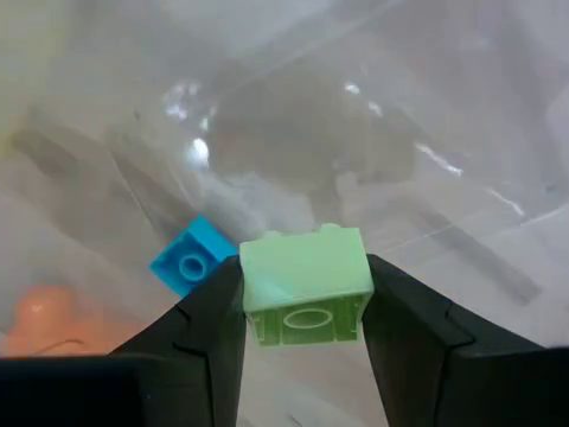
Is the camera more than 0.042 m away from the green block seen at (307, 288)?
yes
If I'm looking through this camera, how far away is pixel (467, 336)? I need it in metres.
0.064 m
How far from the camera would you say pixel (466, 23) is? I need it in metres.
0.176 m
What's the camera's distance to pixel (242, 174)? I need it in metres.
0.200 m
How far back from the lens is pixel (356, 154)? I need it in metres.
0.195 m
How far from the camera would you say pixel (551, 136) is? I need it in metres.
0.189 m
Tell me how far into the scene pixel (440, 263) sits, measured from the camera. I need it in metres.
0.210 m
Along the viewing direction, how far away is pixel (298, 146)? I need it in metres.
0.194 m
